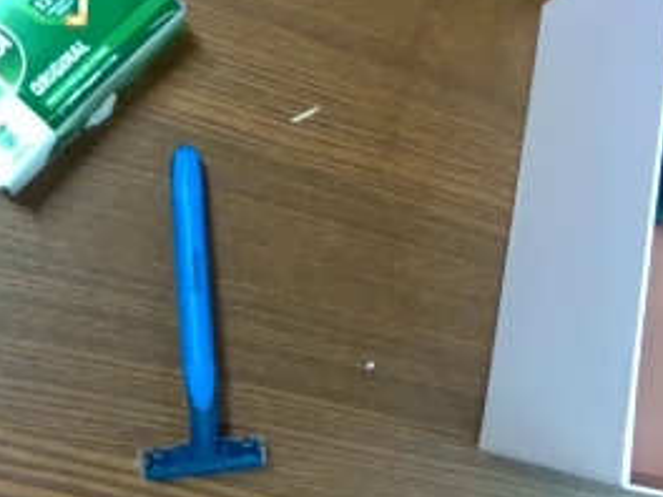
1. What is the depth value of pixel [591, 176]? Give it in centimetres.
27.5 centimetres.
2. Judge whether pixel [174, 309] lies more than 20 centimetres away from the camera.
Yes.
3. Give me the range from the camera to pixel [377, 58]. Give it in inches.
12.7 inches.
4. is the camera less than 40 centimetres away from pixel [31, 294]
Yes.
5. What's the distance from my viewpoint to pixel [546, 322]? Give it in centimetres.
28.5 centimetres.
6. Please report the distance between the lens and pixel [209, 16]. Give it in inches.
12.1 inches.
